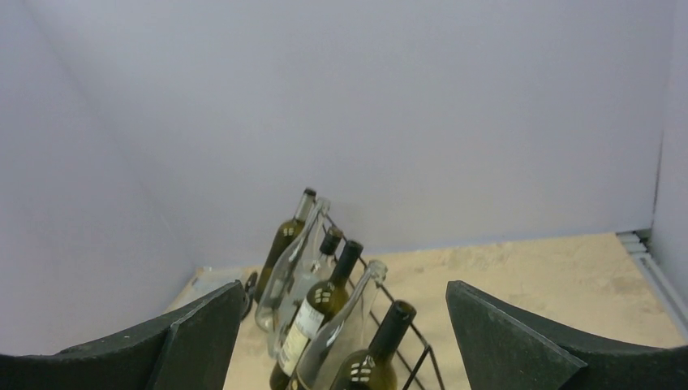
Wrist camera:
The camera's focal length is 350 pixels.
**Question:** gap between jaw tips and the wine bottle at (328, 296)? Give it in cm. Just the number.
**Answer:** 43.3

